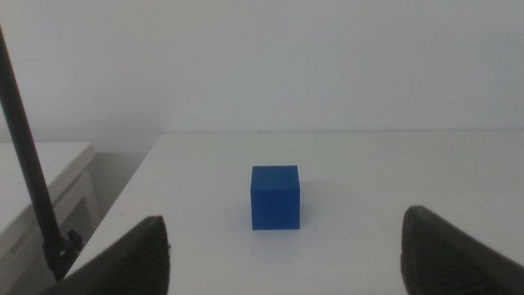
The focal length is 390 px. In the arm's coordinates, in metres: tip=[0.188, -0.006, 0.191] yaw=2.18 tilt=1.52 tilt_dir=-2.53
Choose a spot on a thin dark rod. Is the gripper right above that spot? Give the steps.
Thin dark rod: at (12, 103)
Where the gripper would land: below the image
Offset right in the image ≈ -0.271 m
Offset up in the image ≈ 0.283 m
Image right, in the arm's axes = (cos(yaw), sin(yaw)) = (cos(2.18), sin(2.18)) = (-0.572, 0.820)
Image up, in the arm's axes = (-sin(yaw), cos(yaw)) = (-0.820, -0.572)
Move = offset right × image right + offset up × image up = -0.271 × (-0.572, 0.820) + 0.283 × (-0.820, -0.572) = (-0.077, -0.384) m
Target = tip + move = (0.188, -0.006) + (-0.077, -0.384) = (0.111, -0.390) m
Length of the move = √((-0.077)² + (-0.384)²) = 0.392 m
Lined up (within 0.02 m)? 0.392 ≥ 0.02, so no
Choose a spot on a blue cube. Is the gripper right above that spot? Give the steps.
Blue cube: at (274, 178)
Where the gripper would land: below the image
Offset right in the image ≈ -0.005 m
Offset up in the image ≈ 0.268 m
Image right, in the arm's axes = (cos(yaw), sin(yaw)) = (cos(2.18), sin(2.18)) = (-0.572, 0.820)
Image up, in the arm's axes = (-sin(yaw), cos(yaw)) = (-0.820, -0.572)
Move = offset right × image right + offset up × image up = -0.005 × (-0.572, 0.820) + 0.268 × (-0.820, -0.572) = (-0.217, -0.157) m
Target = tip + move = (0.188, -0.006) + (-0.217, -0.157) = (-0.029, -0.163) m
Length of the move = √((-0.217)² + (-0.157)²) = 0.268 m
Lined up (within 0.02 m)? 0.268 ≥ 0.02, so no
